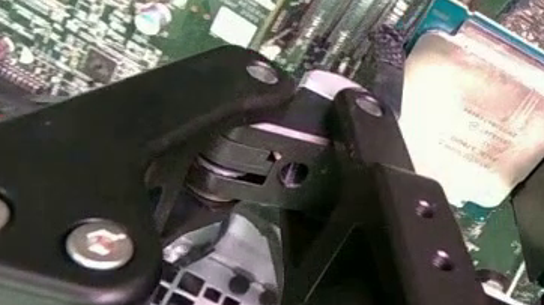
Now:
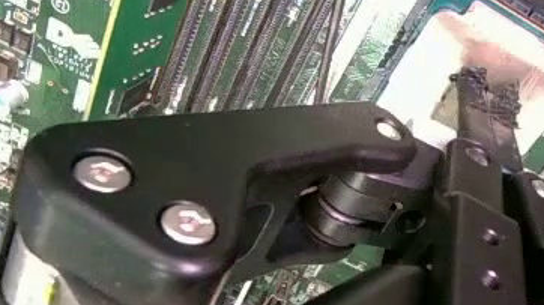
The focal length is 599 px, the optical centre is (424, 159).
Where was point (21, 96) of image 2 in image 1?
[164, 19]
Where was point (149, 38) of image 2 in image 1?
out of view
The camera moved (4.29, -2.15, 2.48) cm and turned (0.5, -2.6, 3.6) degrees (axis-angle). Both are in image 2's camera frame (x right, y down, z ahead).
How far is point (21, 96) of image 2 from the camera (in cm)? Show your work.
Same point in image 1: (164, 19)
Lens distortion: too large to triangulate
Depth ~ 18.5 cm
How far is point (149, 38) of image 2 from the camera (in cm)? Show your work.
Same point in image 1: out of view, so can't triangulate
Depth ~ 14.8 cm
